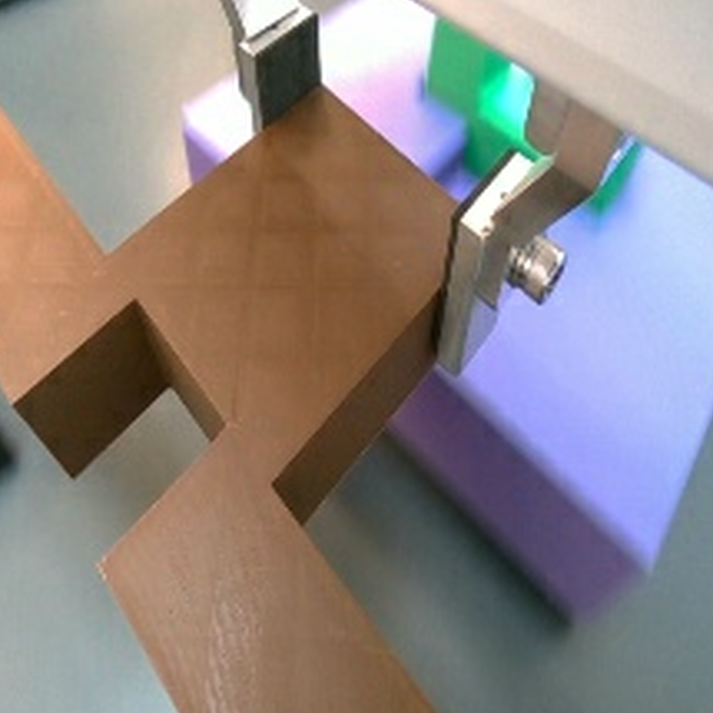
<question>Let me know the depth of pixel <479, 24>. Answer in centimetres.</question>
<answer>Close to 7.2 centimetres.</answer>
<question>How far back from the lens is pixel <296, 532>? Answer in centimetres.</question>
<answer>The depth is 9.9 centimetres.</answer>
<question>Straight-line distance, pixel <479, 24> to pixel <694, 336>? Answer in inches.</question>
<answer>It comes to 7.1 inches.</answer>
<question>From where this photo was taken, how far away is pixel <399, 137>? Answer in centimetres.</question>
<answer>Somewhere near 24.6 centimetres.</answer>
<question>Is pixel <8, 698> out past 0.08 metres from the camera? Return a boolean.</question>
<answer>True</answer>
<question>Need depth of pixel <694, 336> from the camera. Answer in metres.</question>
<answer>The depth is 0.206 metres.</answer>
